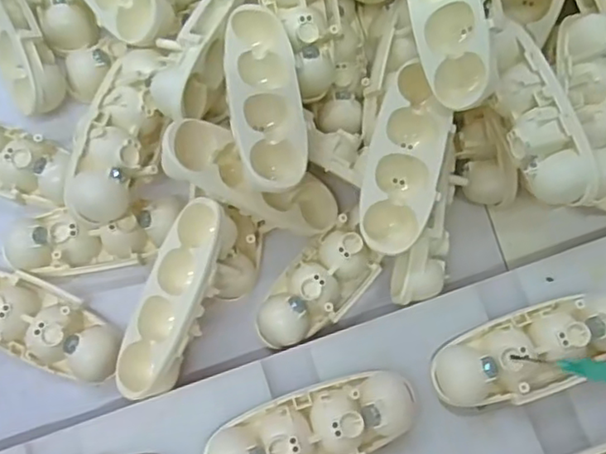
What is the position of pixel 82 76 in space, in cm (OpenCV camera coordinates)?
(-7.9, -5.4, 22.4)

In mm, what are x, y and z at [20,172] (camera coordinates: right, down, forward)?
(-97, -19, 216)

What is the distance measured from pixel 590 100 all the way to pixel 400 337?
9.9 cm

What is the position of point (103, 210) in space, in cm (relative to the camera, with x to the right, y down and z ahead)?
(-6.3, -0.5, 19.7)

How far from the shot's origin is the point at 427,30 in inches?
7.76

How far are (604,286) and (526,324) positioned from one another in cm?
3.2

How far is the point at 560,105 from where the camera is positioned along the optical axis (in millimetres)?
188

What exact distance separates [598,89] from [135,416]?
0.179 meters

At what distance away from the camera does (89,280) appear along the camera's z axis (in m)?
0.218

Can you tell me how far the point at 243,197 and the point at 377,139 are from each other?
0.152 feet

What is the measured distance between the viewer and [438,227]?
0.672ft

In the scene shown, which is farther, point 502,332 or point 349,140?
point 349,140

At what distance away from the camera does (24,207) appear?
22.3 centimetres

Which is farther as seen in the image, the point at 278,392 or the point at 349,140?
the point at 349,140

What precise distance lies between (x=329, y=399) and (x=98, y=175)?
97 millimetres

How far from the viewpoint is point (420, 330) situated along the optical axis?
7.98 inches

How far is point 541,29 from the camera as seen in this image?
0.735ft

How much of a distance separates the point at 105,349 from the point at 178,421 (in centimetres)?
3.5

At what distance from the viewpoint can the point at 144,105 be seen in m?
0.203

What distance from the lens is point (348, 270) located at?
0.704ft

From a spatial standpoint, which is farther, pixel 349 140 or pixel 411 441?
pixel 349 140
